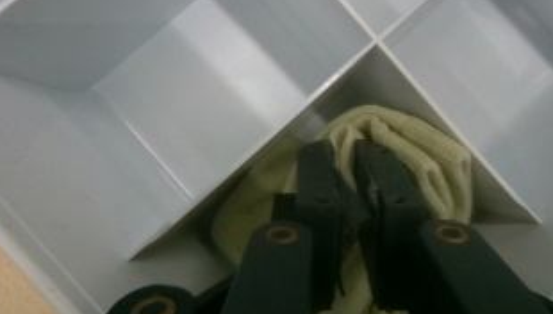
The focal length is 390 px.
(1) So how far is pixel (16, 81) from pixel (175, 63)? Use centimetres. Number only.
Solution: 5.0
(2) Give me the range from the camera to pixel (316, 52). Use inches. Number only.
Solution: 5.3
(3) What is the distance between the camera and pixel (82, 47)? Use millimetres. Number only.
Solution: 122
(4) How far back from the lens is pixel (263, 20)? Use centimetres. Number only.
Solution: 14.3
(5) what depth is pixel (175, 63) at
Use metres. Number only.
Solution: 0.145
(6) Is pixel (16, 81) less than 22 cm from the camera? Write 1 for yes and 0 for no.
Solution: 1
